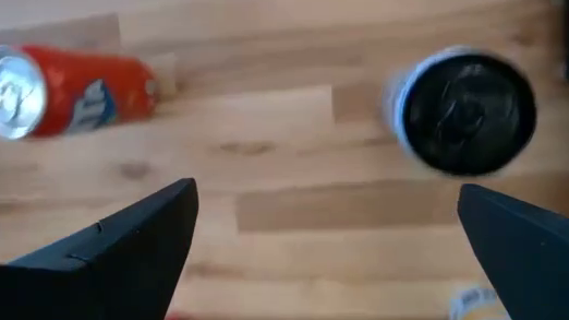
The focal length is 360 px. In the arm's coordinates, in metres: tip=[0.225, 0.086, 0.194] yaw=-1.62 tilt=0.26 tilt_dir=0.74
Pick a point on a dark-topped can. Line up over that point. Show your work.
Dark-topped can: pixel (462, 110)
Going straight down, the gripper lands at: (359, 115)
Error right in the image ≈ 0.047 m
Error up in the image ≈ 0.021 m
Image right, in the arm's axes = (cos(yaw), sin(yaw)) = (cos(-1.62), sin(-1.62)) = (-0.049, -0.999)
Image up, in the arm's axes = (-sin(yaw), cos(yaw)) = (0.999, -0.049)
Move = error right × image right + error up × image up = 0.047 × (-0.049, -0.999) + 0.021 × (0.999, -0.049) = (0.019, -0.048) m
New position = tip + move = (0.225, 0.086) + (0.019, -0.048) = (0.244, 0.038) m
Length of the move = √(0.019² + (-0.048)²) = 0.052 m
Lined up to begin with (within 0.02 m)? 0.052 ≥ 0.02, so no
